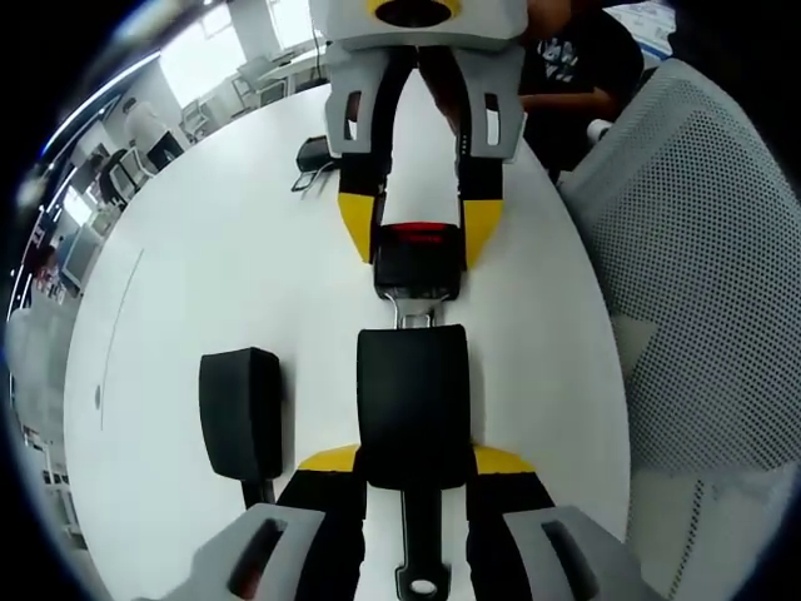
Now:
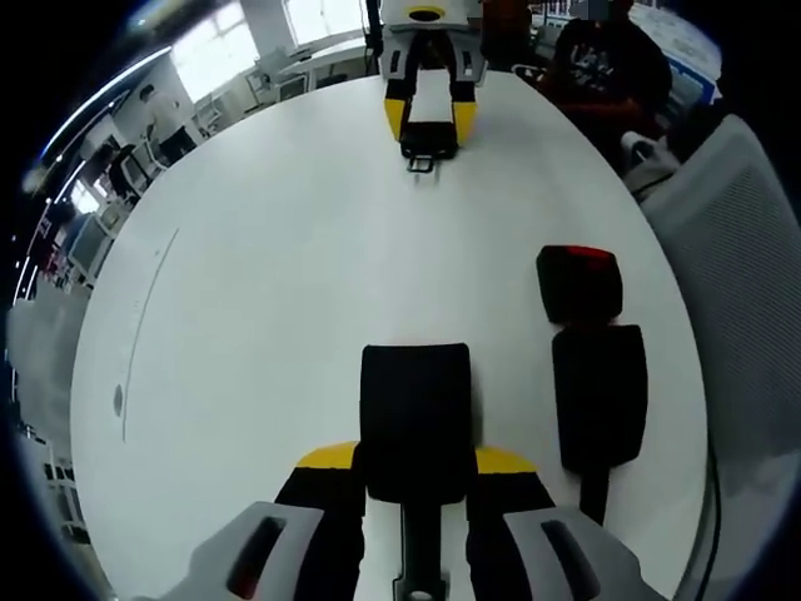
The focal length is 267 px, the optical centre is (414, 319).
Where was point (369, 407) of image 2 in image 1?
[209, 385]
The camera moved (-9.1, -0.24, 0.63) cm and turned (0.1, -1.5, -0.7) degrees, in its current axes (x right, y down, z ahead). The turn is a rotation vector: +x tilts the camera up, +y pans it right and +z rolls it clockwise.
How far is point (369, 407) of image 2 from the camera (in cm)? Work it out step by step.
Match in image 1: (209, 385)
Lens distortion: too large to triangulate
Estimated depth ~ 10.7 cm
